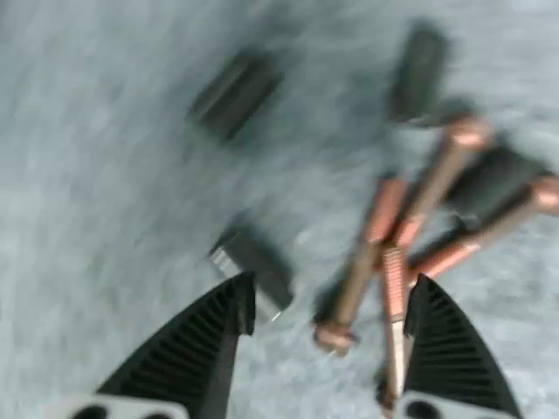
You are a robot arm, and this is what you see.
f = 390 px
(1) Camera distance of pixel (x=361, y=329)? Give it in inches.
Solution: 6.4 inches
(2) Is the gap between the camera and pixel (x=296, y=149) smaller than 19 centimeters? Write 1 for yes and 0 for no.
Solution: 1
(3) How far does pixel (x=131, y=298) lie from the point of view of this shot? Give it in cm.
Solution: 15.3 centimeters
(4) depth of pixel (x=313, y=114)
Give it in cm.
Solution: 15.4 centimeters
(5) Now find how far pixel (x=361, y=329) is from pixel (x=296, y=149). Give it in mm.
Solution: 78 millimeters
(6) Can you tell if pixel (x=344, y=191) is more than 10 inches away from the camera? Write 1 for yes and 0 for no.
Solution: 0
